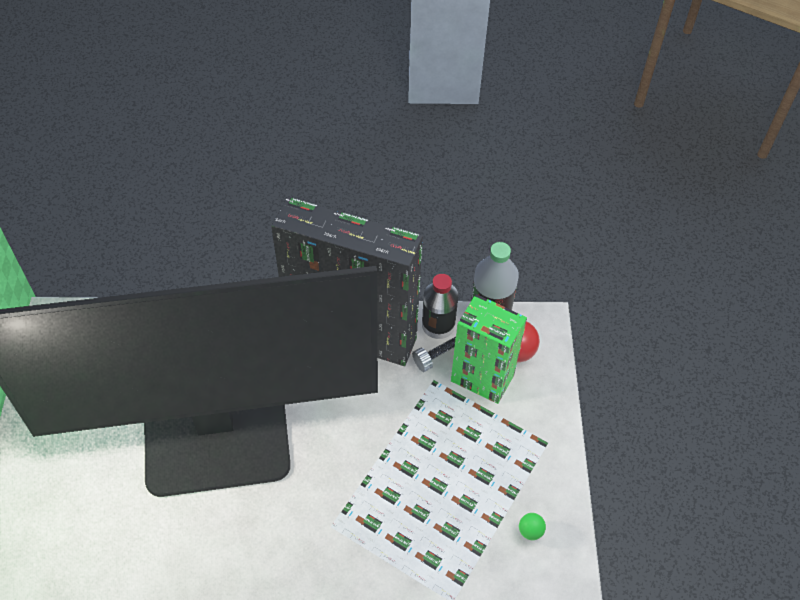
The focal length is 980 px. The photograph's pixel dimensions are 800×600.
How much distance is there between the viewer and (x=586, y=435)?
7.474ft

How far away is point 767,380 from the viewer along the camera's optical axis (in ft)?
7.77

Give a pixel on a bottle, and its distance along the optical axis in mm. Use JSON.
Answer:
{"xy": [439, 307], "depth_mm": 1566}

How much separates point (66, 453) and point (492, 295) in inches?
27.67

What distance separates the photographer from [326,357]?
137.1 centimetres

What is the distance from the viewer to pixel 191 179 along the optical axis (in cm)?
270.1

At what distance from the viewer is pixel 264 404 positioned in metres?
1.45

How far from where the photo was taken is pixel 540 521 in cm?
142.3

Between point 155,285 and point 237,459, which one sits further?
point 155,285

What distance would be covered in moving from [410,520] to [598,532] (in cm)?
82.3

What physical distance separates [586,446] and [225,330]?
122.1cm

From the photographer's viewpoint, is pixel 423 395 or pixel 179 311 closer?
pixel 179 311

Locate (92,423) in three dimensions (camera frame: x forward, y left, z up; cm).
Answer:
(142.1, 44.6, -17.9)

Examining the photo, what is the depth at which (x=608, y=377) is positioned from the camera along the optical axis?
236.7cm

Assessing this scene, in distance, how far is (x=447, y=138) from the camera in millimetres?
2803

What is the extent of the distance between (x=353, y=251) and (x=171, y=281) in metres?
1.22

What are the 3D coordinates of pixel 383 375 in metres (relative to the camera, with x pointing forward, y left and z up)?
(1.599, 0.027, -0.123)

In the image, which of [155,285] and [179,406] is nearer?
[179,406]
